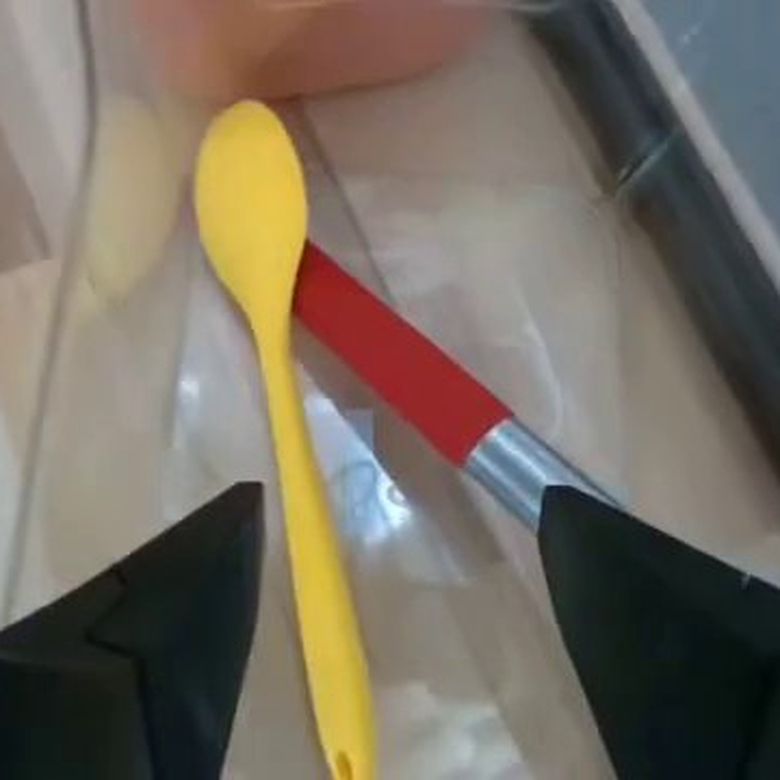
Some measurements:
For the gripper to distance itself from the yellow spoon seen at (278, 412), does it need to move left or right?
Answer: Right.
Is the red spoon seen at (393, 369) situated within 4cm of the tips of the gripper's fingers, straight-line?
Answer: No.
